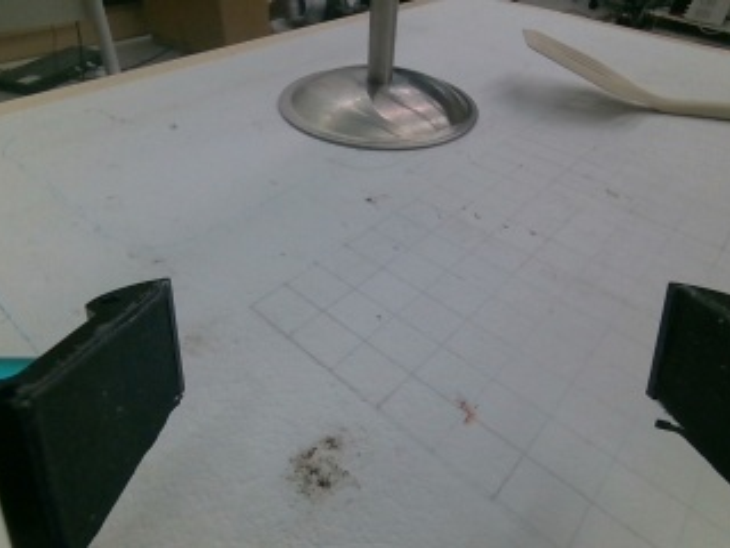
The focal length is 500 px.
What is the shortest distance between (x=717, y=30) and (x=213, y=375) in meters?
3.560

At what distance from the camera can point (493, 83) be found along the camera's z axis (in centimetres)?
43.1

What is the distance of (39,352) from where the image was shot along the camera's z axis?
0.617 feet

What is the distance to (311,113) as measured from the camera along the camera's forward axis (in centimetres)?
35.1

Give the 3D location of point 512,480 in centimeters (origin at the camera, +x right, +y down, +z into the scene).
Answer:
(4.8, 6.7, 16.0)

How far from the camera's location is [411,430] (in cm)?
17.1

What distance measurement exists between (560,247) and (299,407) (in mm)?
159

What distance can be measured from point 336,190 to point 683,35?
3489mm

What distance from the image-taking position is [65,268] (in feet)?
0.736

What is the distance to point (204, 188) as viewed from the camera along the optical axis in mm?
280

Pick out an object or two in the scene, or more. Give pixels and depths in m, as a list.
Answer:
- gridded white mat (430, 297): 0.222 m
- small red fleck (468, 412): 0.178 m

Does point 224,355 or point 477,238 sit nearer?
point 224,355

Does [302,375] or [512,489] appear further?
[302,375]

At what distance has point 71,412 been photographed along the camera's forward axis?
0.198 feet

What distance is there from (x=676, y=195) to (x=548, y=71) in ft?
0.693

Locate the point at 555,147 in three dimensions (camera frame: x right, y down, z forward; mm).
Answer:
(132, -88, 343)

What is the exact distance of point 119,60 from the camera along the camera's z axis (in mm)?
2067

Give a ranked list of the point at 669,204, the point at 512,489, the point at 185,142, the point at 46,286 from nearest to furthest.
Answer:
the point at 512,489
the point at 46,286
the point at 669,204
the point at 185,142
